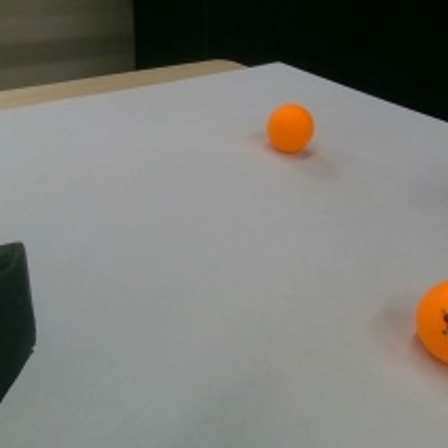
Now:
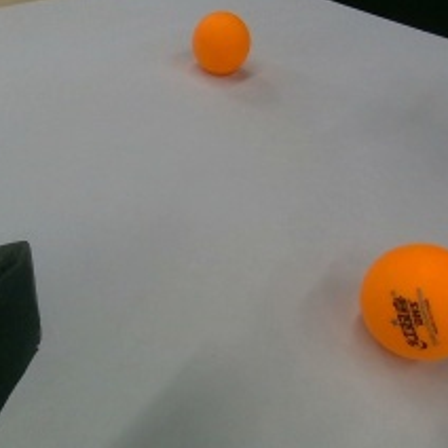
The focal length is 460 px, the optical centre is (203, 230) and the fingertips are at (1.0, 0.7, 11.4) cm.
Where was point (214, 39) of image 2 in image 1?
[284, 124]
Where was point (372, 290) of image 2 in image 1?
[427, 310]
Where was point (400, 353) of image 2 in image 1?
out of view
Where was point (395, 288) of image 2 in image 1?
[445, 307]
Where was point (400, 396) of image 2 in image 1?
out of view
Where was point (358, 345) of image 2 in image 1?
[413, 356]
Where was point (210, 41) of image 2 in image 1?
[281, 126]
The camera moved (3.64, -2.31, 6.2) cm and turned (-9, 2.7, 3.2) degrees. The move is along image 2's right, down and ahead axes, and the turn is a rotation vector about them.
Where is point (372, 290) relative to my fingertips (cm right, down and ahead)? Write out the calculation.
Match in image 1: (427, 310)
Lens distortion: small
Corrected for the turn = (427, 310) rotated by (9, -2.7, -3.2) degrees = (400, 225)
Shift in y = 225 - 290 = -65 px
Pixels from centre = 225 - 230 = -5 px
Depth = (focal length * move down - pixels from centre * move ahead) / shift = (460 * (-2.31) - (-5) * 6.2) / (-65) = (-1062.6 - (-31)) / (-65) = -1031.6 / (-65) = 15.9 cm
Right of the camera = (x - centre x) * depth / focal length = (372 - 203) * 15.9 / 460 = 5.8 cm
Down from the camera = (y - centre y) * depth / focal length = (290 - 230) * 15.9 / 460 = 2.1 cm
Offset = (right, down, depth) - fingertips = (5.8, 2.1, 15.9) - (1.0, 0.7, 11.4) = (4.8, 1.4, 4.5) cm
Between the fingers? no
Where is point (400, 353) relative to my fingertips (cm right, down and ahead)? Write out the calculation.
Match in image 1: out of view, so can't triangulate
Estimated depth ≈ 15.7 cm
Right of the camera = (x - centre x) * depth / focal length = (400 - 203) * 15.7 / 460 = 6.7 cm
Down from the camera = (y - centre y) * depth / focal length = (353 - 230) * 15.7 / 460 = 4.2 cm
Offset = (right, down, depth) - fingertips = (6.7, 4.2, 15.7) - (1.0, 0.7, 11.4) = (5.7, 3.5, 4.3) cm
Between the fingers? no
